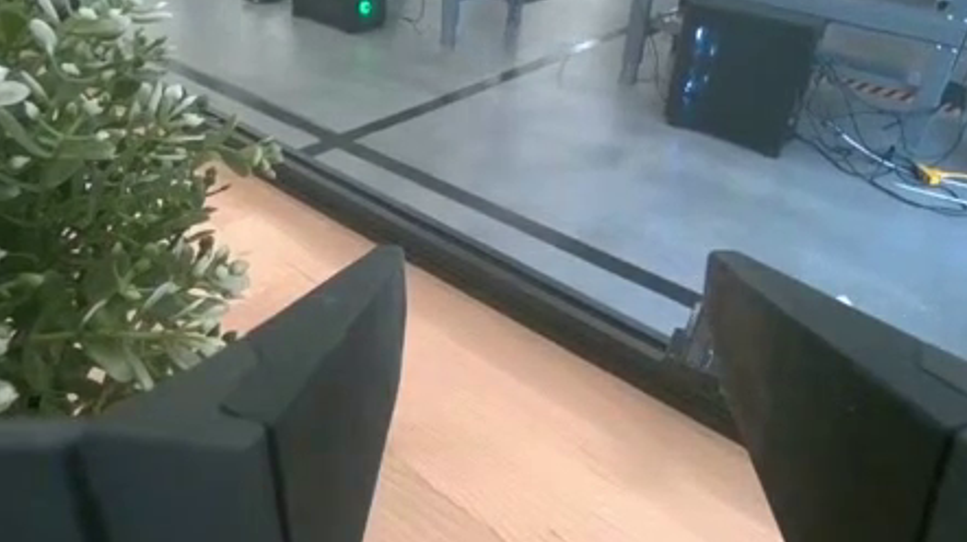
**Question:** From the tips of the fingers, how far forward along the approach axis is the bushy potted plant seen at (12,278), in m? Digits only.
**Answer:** 0.020

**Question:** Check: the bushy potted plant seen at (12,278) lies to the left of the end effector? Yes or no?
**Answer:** yes

